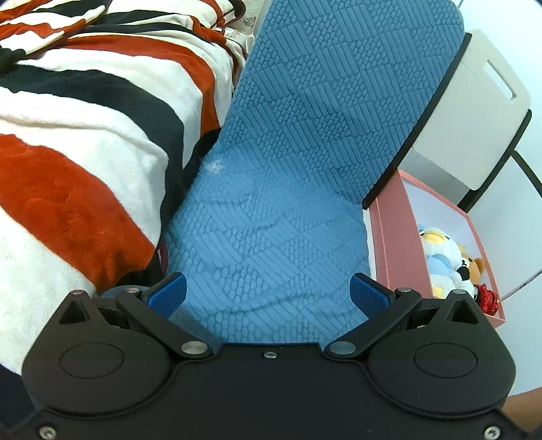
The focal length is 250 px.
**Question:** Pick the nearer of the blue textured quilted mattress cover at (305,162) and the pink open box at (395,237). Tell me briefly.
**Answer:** That would be the pink open box.

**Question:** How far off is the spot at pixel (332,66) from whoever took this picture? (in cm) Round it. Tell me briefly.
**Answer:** It's about 39 cm away.

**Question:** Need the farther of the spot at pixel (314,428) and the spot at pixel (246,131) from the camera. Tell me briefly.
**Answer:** The spot at pixel (246,131).

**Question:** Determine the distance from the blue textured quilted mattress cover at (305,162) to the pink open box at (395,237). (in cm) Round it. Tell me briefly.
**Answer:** Just about 24 cm.

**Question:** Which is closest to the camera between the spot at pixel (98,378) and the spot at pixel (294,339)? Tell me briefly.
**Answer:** The spot at pixel (98,378) is closer.

